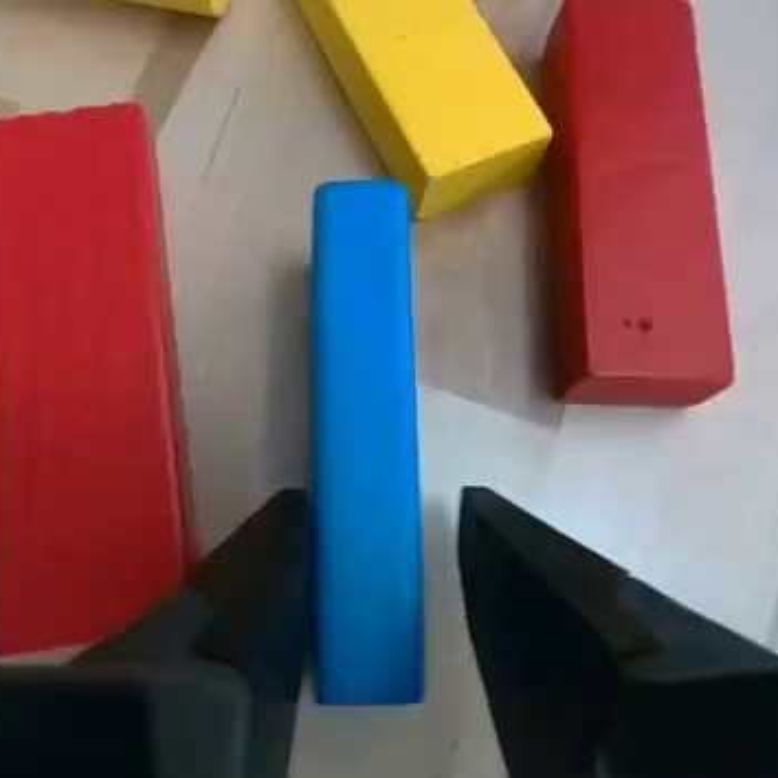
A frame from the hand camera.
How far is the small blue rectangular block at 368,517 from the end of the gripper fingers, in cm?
1.6cm
